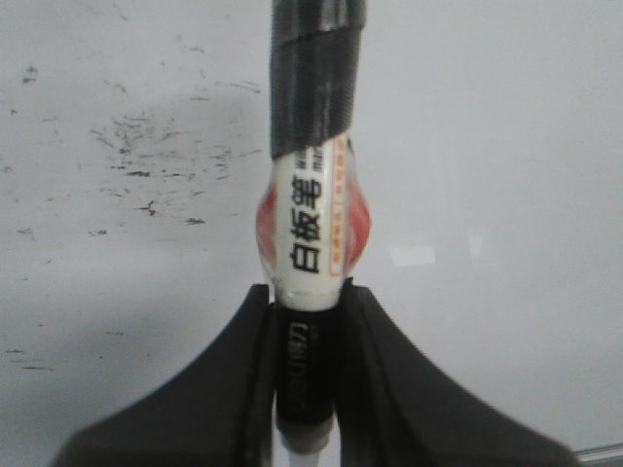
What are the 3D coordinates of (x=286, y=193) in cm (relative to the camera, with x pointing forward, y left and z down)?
(10.3, 0.6, -0.4)

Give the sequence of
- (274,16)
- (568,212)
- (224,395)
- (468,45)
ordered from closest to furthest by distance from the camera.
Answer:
(224,395) → (274,16) → (468,45) → (568,212)

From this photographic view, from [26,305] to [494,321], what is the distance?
0.777ft

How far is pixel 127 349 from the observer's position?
9.69 inches

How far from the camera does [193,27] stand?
0.17 m

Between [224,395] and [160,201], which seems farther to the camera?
[160,201]

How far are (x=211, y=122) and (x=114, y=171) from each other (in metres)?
0.04

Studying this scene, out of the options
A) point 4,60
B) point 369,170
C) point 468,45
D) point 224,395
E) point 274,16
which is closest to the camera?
point 224,395

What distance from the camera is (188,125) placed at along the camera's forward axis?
191 millimetres

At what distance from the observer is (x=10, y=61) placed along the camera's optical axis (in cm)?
17.1

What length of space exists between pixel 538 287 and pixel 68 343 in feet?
0.79

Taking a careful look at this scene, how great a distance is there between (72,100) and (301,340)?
0.13 meters

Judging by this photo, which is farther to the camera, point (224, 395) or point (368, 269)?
point (368, 269)

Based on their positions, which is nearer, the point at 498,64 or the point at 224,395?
the point at 224,395

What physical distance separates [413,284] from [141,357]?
14.7 centimetres

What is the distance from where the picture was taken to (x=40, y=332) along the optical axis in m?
0.23

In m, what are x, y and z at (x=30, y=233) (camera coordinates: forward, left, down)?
(0.202, 0.118, 0.009)

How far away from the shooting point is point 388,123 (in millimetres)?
203

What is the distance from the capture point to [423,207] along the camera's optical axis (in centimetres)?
22.5

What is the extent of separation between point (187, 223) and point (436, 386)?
0.15m

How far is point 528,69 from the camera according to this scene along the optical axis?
7.86 inches

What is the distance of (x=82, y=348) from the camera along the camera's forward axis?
23.7cm

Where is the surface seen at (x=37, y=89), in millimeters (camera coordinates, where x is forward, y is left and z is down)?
(176, 101, -45)
